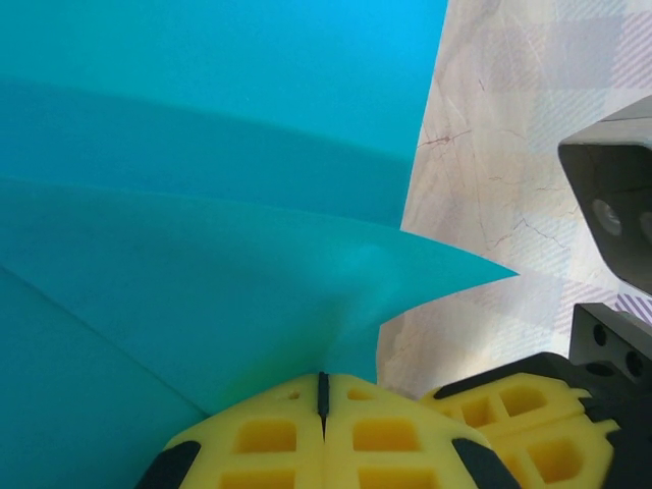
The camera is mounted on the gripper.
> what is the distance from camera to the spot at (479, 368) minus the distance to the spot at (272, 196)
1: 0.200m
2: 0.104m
2
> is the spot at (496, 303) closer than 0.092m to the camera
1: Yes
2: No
2
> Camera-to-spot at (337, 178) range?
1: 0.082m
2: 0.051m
1
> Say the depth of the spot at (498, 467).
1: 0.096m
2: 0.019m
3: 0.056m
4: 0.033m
3
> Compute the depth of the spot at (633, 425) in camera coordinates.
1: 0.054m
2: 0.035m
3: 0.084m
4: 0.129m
3
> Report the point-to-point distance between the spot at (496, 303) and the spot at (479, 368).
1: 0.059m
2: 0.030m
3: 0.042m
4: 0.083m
2
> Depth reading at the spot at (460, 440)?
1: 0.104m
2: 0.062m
2
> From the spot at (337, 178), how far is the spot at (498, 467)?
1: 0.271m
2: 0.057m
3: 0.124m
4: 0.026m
2
